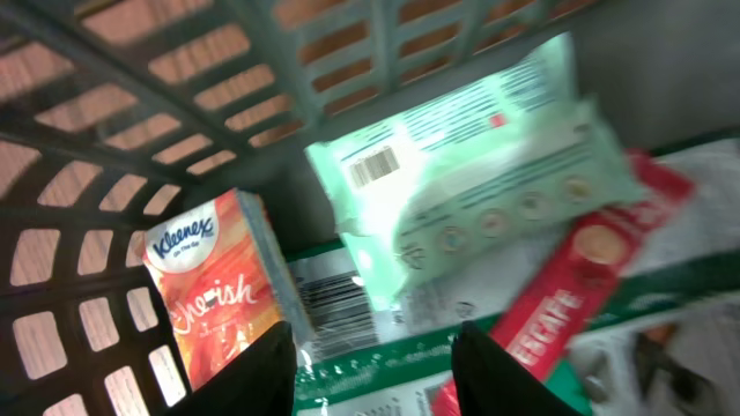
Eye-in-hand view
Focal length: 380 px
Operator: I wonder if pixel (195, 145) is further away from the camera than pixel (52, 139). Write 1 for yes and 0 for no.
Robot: 1
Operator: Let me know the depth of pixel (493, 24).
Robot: About 15.5 centimetres
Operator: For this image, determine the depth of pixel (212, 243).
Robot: About 15.5 centimetres
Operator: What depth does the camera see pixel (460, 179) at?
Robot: About 16.6 centimetres
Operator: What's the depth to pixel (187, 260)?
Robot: About 15.6 centimetres
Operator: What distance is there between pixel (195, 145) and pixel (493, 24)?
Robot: About 13.1 centimetres
